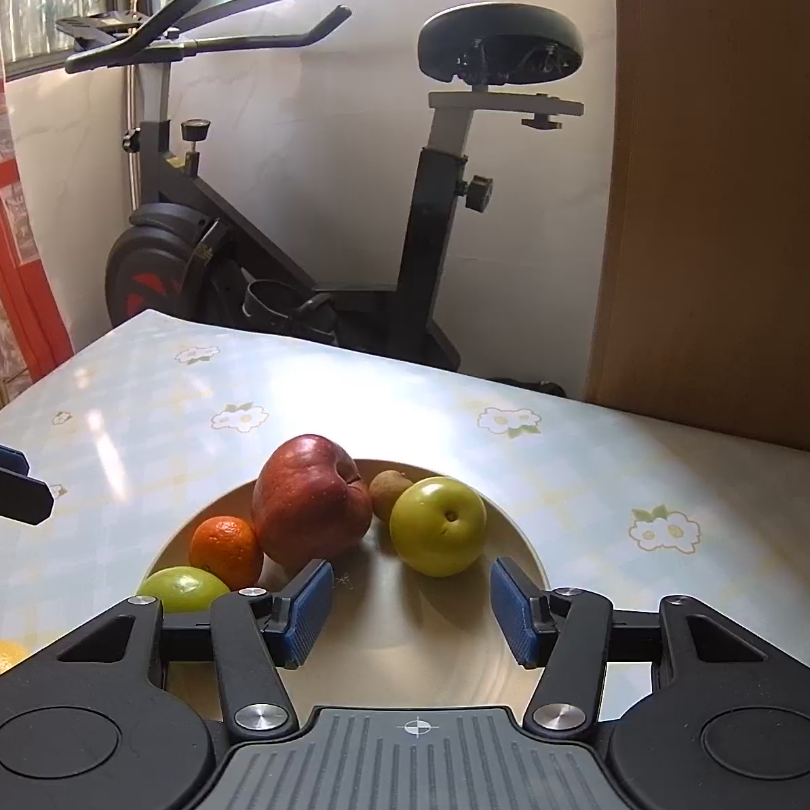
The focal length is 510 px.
<question>Give me the width of the green apple at pixel (440,519), please.
1) 3 cm
2) 5 cm</question>
<answer>2</answer>
<question>Which object lies further away from the lens, the small brown fruit at pixel (387,485) or the cream plate at pixel (406,638)?
1) the small brown fruit
2) the cream plate</question>
<answer>1</answer>
<question>Do you know how wide the red apple at pixel (312,500) is?
1) 6 cm
2) 9 cm</question>
<answer>1</answer>
